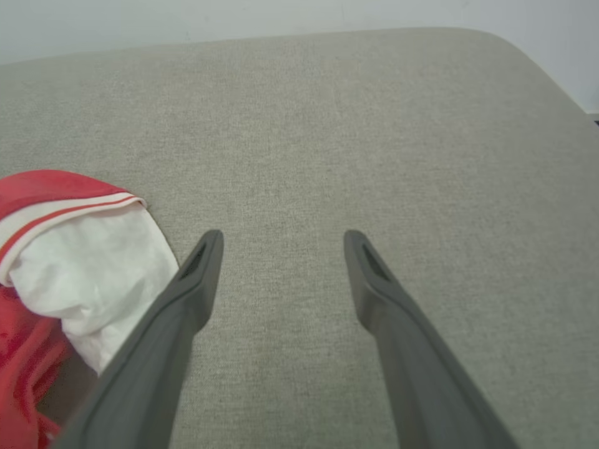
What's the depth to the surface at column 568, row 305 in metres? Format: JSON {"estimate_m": 0.188}
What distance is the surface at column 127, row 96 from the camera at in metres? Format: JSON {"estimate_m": 0.293}
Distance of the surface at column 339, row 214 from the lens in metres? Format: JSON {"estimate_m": 0.215}
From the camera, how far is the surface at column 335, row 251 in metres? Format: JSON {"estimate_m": 0.201}
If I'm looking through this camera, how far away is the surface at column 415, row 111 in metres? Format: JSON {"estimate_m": 0.282}
